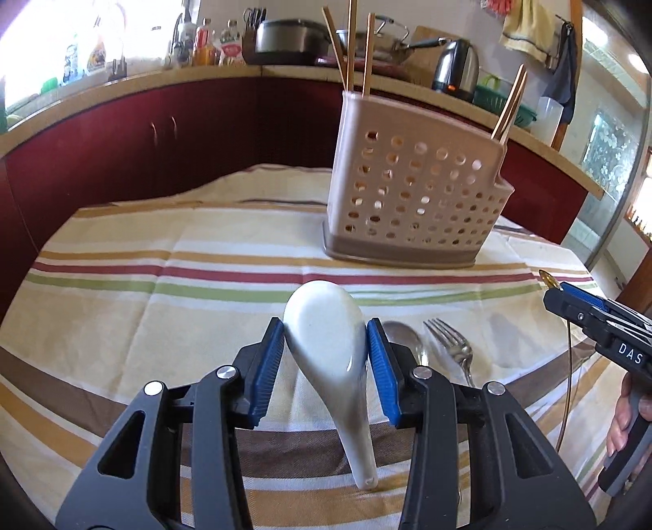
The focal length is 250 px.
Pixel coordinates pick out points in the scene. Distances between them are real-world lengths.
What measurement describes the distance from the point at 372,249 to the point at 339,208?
0.052 meters

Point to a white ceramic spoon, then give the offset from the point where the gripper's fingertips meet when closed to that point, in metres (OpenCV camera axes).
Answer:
[326, 351], offset (0.000, 0.004, -0.026)

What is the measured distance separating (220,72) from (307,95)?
0.279 metres

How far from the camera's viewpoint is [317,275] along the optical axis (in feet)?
0.721

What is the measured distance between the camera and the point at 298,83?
63.3cm

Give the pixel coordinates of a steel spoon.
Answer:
(404,338)

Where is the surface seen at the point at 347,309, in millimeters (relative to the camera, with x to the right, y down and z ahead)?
(10, 22, 120)

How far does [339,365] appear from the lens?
0.100m

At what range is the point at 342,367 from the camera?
0.099 metres

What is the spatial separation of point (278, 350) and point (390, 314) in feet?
0.394

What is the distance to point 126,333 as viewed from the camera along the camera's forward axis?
142 millimetres

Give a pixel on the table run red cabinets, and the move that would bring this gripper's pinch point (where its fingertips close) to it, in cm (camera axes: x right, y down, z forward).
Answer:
[163,135], offset (-40.3, -35.1, 33.5)

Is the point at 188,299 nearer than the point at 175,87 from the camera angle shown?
Yes

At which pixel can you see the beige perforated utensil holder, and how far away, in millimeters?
(416, 196), 196 millimeters

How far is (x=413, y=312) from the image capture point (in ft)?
0.666

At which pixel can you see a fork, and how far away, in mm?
(448, 338), 184 mm

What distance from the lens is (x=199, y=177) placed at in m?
0.652

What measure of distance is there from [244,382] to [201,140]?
0.727 meters

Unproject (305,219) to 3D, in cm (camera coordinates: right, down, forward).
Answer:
(-2.4, -4.9, 28.2)

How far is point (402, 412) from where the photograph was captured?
0.061 metres

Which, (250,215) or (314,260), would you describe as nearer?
(314,260)

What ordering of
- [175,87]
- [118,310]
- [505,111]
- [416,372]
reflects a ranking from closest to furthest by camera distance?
[416,372], [118,310], [505,111], [175,87]
